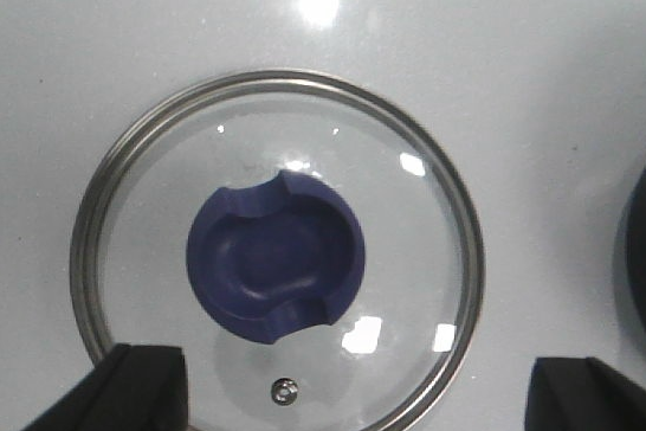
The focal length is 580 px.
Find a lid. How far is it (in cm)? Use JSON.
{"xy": [276, 226], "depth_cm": 20.9}
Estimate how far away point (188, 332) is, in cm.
25.3
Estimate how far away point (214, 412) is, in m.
0.250
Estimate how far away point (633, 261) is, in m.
0.253
